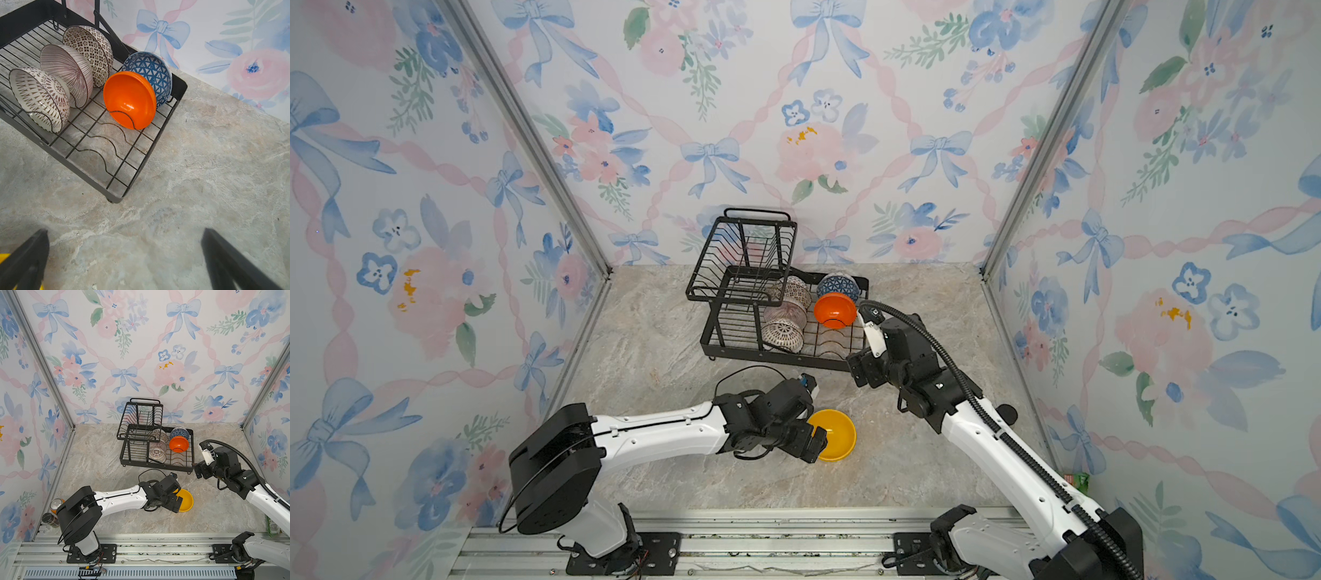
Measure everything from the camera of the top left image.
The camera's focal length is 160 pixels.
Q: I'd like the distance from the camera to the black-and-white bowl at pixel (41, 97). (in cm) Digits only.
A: 32.3
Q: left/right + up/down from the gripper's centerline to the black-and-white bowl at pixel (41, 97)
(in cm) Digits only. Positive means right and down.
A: -16.3, -2.1
